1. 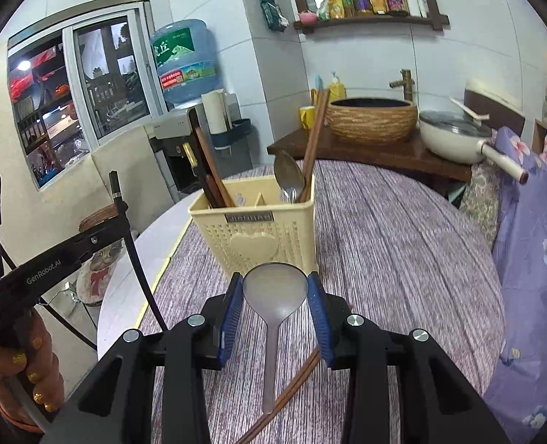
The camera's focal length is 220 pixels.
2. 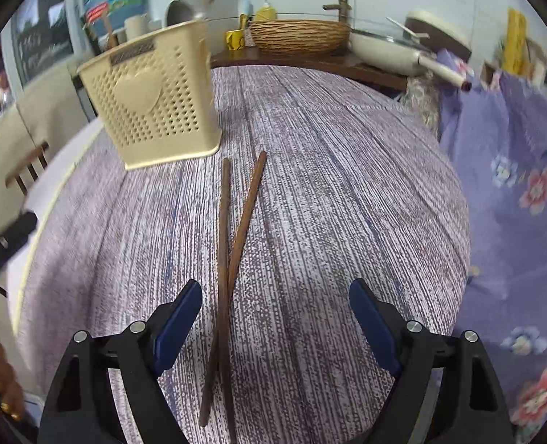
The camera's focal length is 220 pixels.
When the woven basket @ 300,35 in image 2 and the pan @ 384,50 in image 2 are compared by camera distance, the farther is the woven basket.
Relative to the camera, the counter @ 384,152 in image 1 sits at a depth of 0.630 meters.
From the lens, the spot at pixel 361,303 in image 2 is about 0.094 meters away.
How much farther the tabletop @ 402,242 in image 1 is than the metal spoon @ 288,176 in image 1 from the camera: 0.084 meters.
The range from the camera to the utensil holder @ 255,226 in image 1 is 0.232 meters.
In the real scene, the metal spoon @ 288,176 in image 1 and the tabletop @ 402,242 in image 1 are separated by 0.233 meters, point to point.
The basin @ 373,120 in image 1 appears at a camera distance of 0.609 meters.
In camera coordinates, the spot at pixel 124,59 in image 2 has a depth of 0.129 meters.
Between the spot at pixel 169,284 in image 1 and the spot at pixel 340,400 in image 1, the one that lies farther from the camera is the spot at pixel 169,284 in image 1.
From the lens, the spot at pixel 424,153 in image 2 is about 0.236 meters away.
